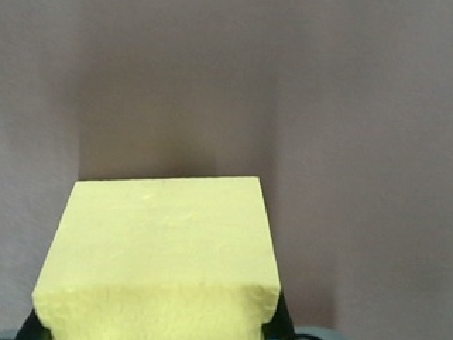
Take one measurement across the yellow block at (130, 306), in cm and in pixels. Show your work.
Physical size ≈ 5.3 cm
Edges: (34, 306), (274, 306)
Size in the image = 274 - 34 = 240 px
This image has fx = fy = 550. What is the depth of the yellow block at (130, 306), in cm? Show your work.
Depth = focal length · physical size / size in the image = 550 · 5.3 / 240 = 12.1 cm
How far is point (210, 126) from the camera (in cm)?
18.4
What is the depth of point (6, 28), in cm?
16.9
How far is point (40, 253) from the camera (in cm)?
18.7
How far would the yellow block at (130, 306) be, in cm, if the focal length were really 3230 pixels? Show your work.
Depth = focal length · physical size / size in the image = 3230 · 5.3 / 240 = 71.3 cm
